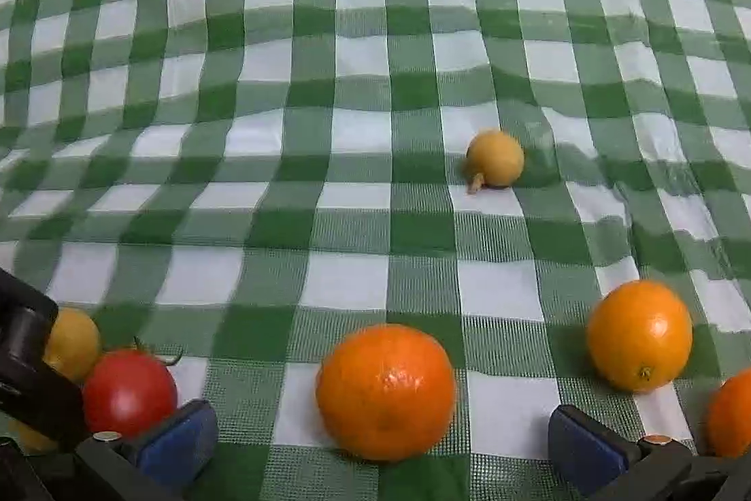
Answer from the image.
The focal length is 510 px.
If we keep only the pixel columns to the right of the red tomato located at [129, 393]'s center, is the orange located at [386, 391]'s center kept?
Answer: yes
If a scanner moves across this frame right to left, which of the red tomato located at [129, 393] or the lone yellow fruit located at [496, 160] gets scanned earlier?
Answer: the lone yellow fruit
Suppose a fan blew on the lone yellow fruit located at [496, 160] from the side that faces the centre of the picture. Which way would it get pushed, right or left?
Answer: right
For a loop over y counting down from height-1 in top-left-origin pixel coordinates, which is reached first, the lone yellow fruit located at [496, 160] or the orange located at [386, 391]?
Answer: the orange
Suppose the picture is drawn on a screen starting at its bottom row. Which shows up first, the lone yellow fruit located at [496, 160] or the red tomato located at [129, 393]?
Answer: the red tomato
